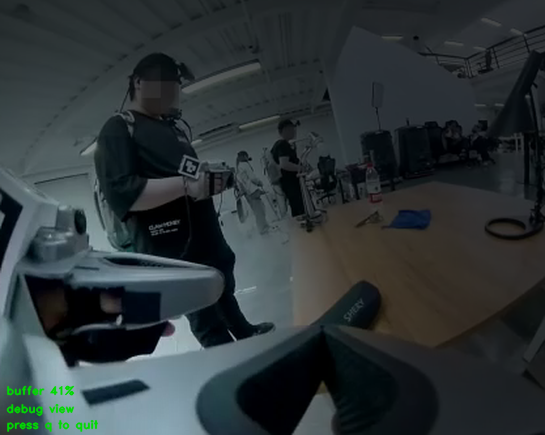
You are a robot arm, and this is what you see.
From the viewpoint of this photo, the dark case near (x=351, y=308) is 0.28 metres away.
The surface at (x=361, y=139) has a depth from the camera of 3.29 metres.
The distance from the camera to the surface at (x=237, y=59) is 2.76 metres.
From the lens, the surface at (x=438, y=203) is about 0.69 metres away.
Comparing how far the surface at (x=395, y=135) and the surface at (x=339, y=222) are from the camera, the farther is the surface at (x=395, y=135).
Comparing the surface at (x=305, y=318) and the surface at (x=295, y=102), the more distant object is the surface at (x=295, y=102).
